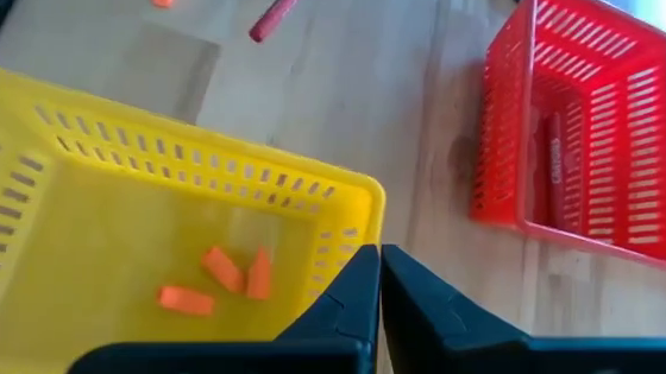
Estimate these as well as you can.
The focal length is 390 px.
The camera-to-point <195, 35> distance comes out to 209 millimeters.
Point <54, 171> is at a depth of 174 millimeters.
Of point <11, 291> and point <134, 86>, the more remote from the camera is point <134, 86>.
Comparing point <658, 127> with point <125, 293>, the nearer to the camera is point <125, 293>.
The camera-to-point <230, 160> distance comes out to 154 millimeters.
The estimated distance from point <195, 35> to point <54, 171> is 97 millimeters.
